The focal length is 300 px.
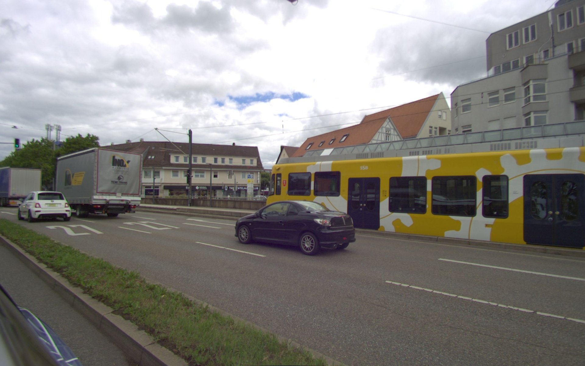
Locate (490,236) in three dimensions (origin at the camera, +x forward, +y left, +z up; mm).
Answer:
(10613, -7061, -1848)

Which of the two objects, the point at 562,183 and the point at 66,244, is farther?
the point at 562,183

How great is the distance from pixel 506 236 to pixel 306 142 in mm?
45137

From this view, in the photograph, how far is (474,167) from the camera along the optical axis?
11.0 meters

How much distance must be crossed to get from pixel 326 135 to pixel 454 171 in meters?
39.4

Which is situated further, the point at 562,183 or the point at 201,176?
the point at 201,176

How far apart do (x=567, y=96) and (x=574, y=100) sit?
657 millimetres

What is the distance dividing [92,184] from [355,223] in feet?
49.2

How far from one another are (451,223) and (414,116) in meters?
42.4

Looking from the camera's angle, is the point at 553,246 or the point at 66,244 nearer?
the point at 66,244

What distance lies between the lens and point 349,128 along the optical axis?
4563 cm

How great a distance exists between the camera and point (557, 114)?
88.0 ft

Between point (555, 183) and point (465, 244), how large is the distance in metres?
3.22

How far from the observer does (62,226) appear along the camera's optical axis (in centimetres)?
1340

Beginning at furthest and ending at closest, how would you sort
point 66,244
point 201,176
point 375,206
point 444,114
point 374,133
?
point 201,176 → point 444,114 → point 374,133 → point 375,206 → point 66,244

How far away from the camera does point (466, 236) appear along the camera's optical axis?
1104 centimetres

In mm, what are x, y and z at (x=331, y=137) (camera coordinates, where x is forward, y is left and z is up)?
(48518, -6964, 6957)

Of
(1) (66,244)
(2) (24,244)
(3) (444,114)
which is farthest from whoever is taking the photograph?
(3) (444,114)

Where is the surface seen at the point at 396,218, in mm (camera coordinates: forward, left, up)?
(12594, -4517, -1455)

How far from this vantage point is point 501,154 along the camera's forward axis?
10.5 metres

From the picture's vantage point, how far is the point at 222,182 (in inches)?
2509

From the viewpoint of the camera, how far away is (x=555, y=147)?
971cm

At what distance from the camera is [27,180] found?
30123 millimetres
